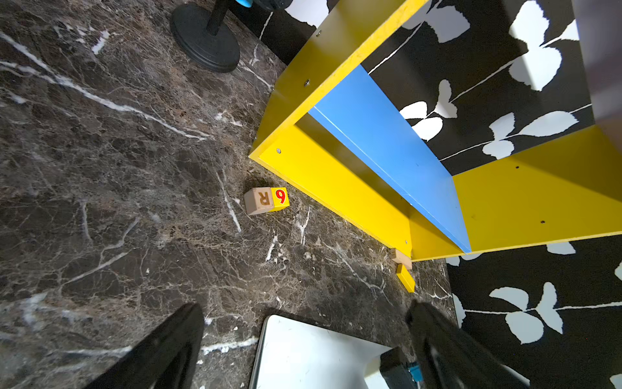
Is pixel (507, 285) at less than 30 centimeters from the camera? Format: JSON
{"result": false}

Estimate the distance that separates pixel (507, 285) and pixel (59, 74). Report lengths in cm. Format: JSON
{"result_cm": 107.3}

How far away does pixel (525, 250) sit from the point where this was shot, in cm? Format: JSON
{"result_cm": 68.7}

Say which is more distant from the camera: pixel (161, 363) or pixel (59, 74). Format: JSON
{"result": "pixel (59, 74)"}

